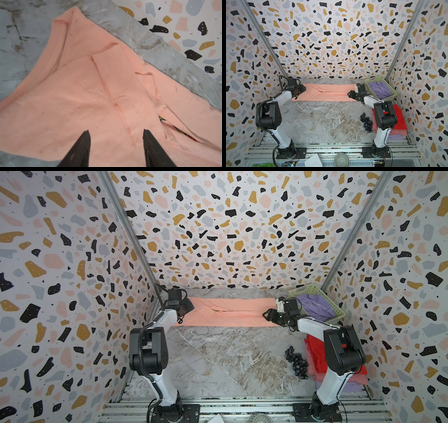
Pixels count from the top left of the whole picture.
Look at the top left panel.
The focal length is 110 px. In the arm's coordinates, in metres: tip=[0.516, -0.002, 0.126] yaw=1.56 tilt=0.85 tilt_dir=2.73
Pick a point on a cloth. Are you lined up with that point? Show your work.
Cloth: pixel (116, 133)
Where the gripper would land if lowered vertically: (90, 124)
Gap right in the picture ≈ 0.050 m
Gap up in the picture ≈ -0.016 m
Picture right, in the arm's axes = (cos(yaw), sin(yaw)) = (cos(1.56), sin(1.56)) = (0.011, 1.000)
Picture up, in the arm's axes = (-sin(yaw), cos(yaw)) = (-1.000, 0.011)
Move = gap right × picture right + gap up × picture up = 0.050 × (0.011, 1.000) + (-0.016) × (-1.000, 0.011) = (0.017, 0.050) m
Goal = tip + move = (0.516, -0.002) + (0.017, 0.050) = (0.533, 0.048) m
Distance to move = √(0.017² + 0.050²) = 0.053 m
Lined up (within 0.02 m)? 0.053 ≥ 0.02, so no
